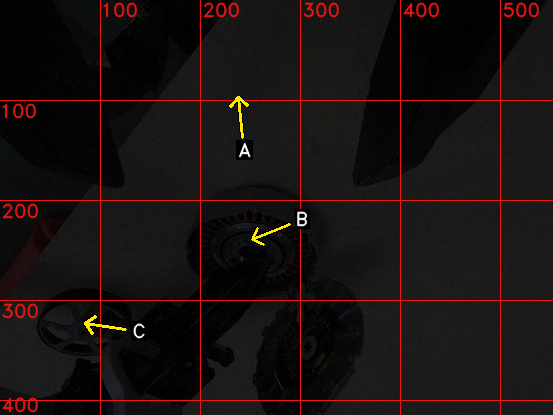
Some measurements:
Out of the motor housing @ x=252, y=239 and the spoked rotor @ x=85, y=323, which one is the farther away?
the spoked rotor
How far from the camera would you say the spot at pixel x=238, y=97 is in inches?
7.5 inches
